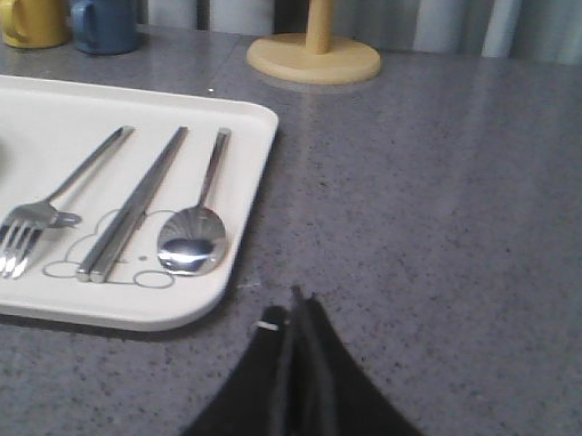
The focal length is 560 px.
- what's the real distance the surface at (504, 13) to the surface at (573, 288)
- about 44.6 cm
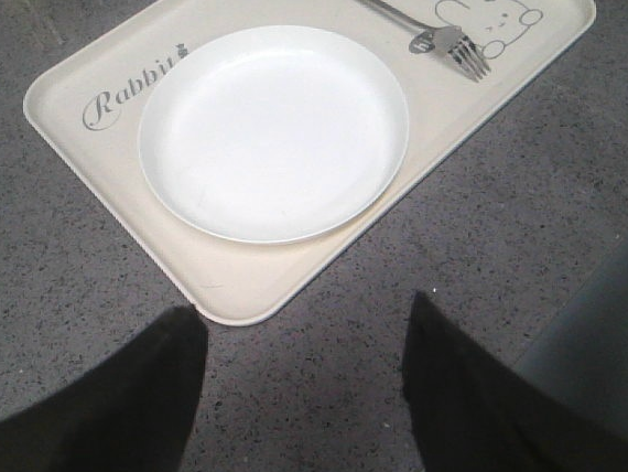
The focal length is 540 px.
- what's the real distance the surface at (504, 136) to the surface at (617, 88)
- about 9.3 cm
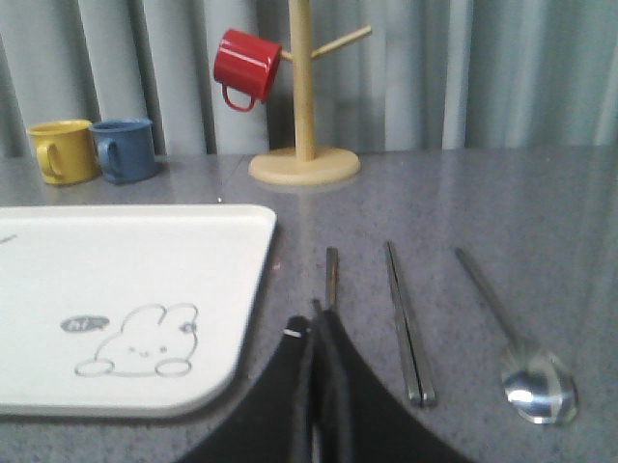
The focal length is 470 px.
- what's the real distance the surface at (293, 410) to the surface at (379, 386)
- about 1.6 cm
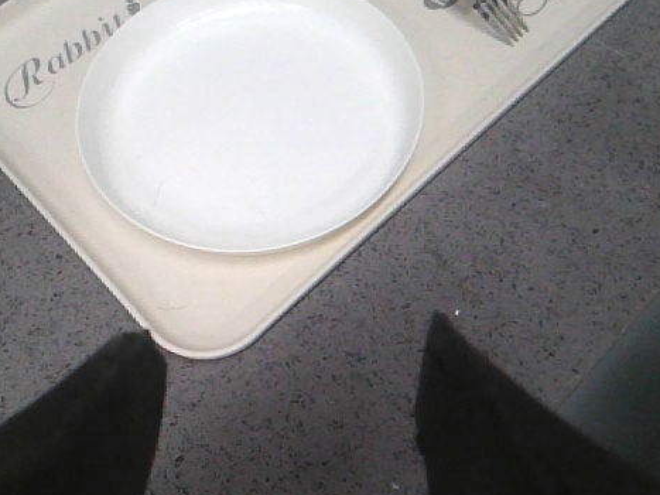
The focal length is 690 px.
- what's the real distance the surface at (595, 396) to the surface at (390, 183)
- about 13.2 cm
